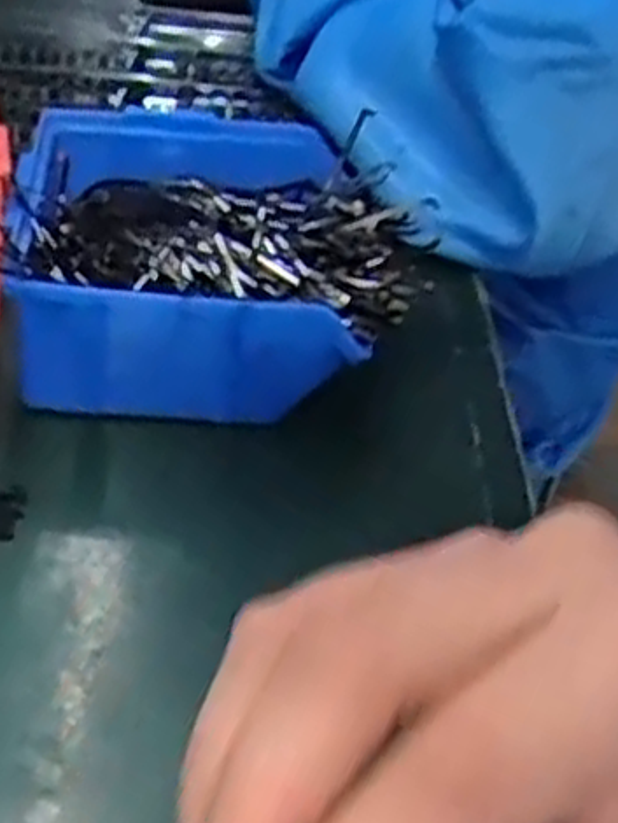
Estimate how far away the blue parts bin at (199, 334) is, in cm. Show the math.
Edge pixels: (16, 345), (371, 345)
Physical size ~ 14.2 cm
Size in pixels = 371 - 16 = 355 px
Focal length ~ 1220 px
Distance from the camera = focal length * physical size / size in pixels = 1220 * 14.2 / 355 = 48.8 cm
